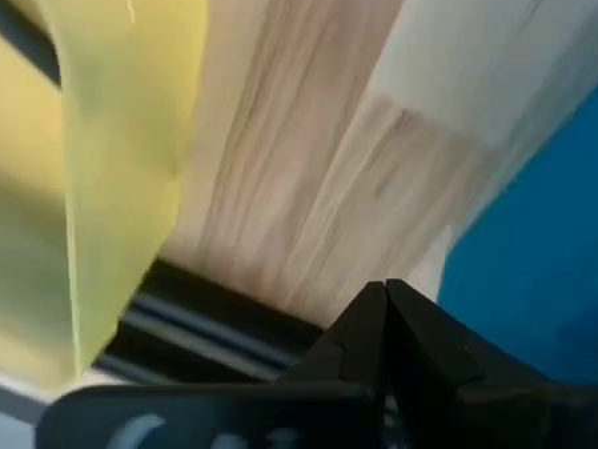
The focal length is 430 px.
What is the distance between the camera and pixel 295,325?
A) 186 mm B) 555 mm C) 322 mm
A

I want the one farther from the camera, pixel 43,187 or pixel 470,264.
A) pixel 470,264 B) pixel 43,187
B

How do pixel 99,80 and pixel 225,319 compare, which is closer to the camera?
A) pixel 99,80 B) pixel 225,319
A

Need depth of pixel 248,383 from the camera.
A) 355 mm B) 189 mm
B

